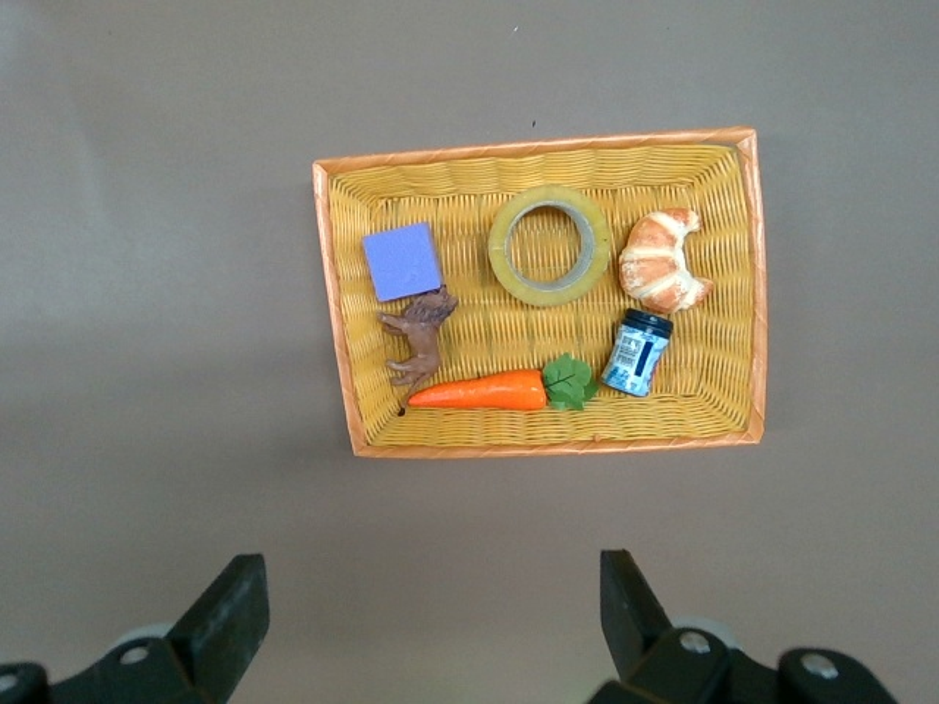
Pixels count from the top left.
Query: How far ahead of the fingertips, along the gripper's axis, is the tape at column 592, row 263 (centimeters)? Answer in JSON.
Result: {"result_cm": 37.1}
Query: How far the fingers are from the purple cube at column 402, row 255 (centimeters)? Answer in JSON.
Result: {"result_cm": 38.3}
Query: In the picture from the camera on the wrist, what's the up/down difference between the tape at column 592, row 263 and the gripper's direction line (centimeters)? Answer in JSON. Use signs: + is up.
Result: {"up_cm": 10.1}
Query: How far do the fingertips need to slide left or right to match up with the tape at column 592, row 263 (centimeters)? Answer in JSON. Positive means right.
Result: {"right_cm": 12.4}
